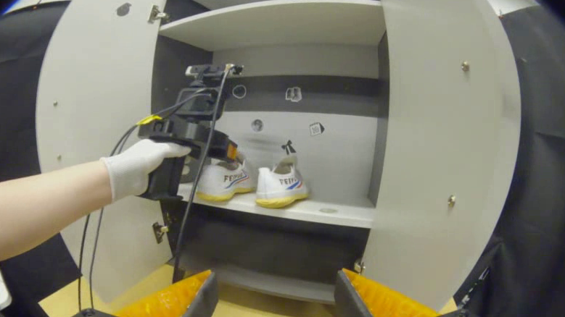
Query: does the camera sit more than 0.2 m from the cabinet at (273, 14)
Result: Yes
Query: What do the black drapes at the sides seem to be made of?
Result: Fabric
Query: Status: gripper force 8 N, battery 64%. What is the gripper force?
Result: 8 N
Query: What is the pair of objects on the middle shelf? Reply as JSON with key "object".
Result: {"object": "shoes"}
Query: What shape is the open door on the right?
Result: Tall, roughly rectangular panel
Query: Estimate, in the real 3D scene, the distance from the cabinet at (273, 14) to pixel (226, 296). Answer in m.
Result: 0.776 m
